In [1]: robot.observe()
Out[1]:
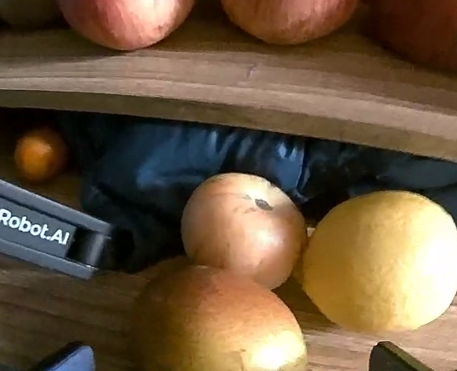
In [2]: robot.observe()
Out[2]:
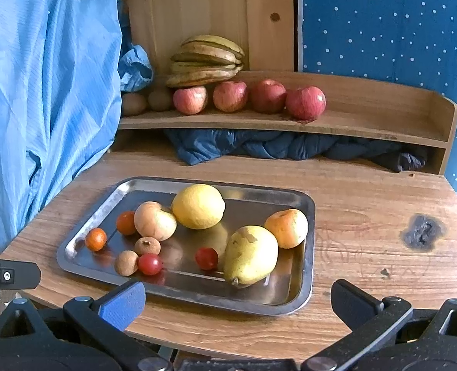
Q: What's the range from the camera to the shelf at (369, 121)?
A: 48.1 cm
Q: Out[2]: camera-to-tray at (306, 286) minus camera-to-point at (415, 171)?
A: -19.4 cm
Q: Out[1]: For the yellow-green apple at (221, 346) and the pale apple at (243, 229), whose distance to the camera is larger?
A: the pale apple
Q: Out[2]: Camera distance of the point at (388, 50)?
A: 45.5 cm
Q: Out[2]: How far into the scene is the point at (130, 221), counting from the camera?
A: 35.0 cm
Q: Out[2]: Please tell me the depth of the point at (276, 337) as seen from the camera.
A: 22.7 cm
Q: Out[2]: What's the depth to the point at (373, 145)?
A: 46.9 cm
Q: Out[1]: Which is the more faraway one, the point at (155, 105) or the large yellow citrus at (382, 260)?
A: the point at (155, 105)
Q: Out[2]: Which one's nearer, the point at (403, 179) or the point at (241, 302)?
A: the point at (241, 302)
